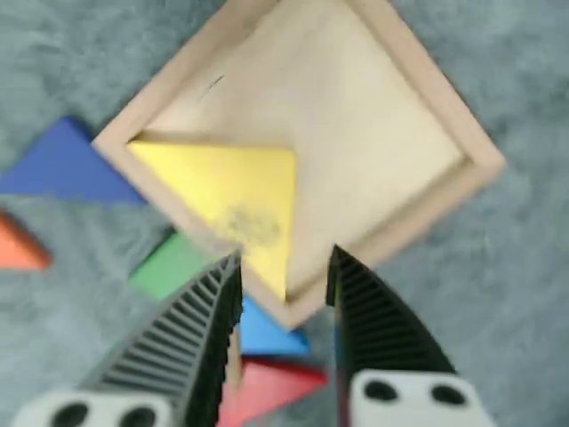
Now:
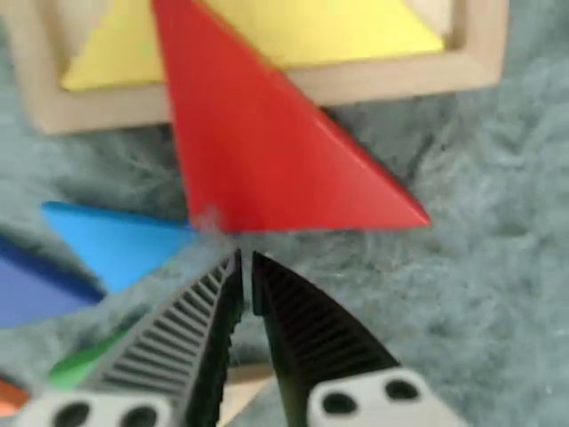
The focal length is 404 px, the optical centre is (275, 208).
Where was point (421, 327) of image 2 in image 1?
hidden
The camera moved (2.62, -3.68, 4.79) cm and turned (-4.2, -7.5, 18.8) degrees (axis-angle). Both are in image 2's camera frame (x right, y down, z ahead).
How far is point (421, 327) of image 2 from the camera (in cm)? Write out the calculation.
In image 1: hidden, so can't triangulate
Depth by eye ≈ 13.6 cm
